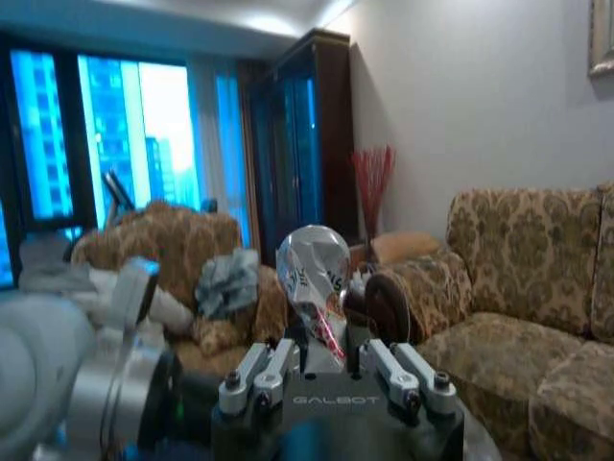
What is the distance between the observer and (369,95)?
2.888 meters

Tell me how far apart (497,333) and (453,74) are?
1429 mm

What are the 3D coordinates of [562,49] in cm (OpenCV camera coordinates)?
(140.9, -76.9, 172.9)

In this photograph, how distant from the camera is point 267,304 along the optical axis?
1.688 metres

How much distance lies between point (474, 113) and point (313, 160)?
1.433 meters

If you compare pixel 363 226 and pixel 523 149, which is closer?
pixel 523 149

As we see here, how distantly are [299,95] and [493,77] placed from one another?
1729 millimetres

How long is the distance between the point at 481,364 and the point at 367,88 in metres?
2.146

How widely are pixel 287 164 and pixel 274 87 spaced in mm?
683

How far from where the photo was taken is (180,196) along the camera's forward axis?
391.7 cm

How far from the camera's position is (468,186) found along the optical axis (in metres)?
2.206

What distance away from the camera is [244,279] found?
1.778 m

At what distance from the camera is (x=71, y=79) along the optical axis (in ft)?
10.878

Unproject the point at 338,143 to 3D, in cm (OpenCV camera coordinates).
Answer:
(27.0, -65.1, 299.1)

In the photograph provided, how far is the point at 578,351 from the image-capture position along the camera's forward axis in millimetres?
1338

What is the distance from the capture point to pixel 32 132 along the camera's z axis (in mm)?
3181

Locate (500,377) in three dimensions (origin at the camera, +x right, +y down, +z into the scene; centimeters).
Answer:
(76.4, 43.3, 123.8)

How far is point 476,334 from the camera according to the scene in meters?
1.544

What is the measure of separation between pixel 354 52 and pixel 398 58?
21.76 inches

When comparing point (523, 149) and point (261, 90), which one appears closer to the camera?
point (523, 149)

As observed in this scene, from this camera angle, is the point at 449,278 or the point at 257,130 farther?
the point at 257,130
